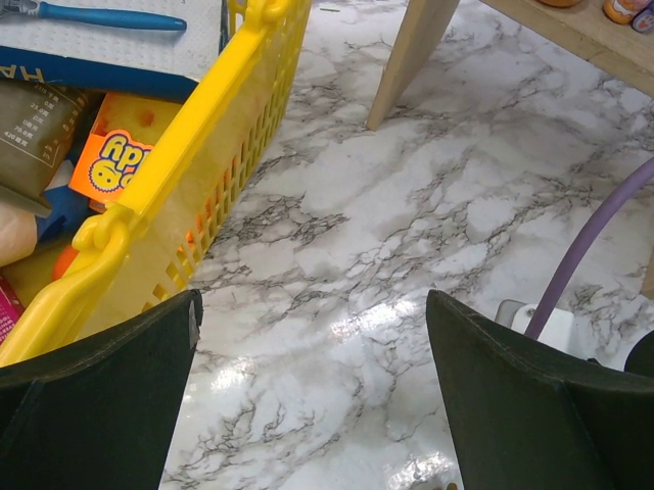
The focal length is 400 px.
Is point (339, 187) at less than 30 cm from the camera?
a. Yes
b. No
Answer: b
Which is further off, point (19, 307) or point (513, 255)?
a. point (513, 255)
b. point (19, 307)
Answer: a
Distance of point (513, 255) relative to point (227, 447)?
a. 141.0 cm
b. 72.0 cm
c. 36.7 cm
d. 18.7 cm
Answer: c
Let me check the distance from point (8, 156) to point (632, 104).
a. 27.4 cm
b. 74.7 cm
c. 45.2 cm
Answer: b
